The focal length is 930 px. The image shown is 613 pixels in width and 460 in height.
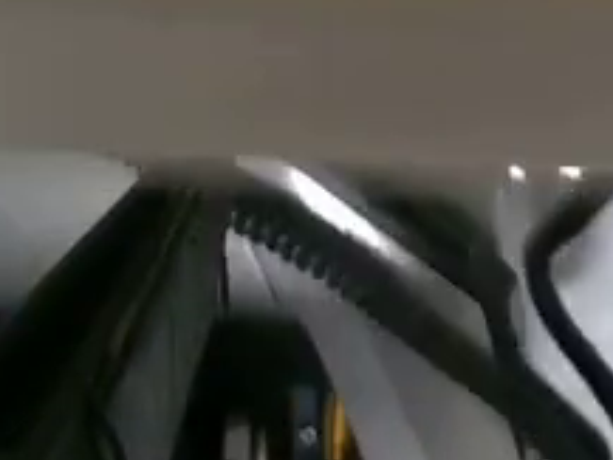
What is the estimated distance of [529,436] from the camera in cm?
45.7

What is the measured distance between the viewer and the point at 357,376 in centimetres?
43.2

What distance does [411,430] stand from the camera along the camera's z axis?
1.464 feet

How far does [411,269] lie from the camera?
0.415 meters

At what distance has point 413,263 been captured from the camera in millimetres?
416
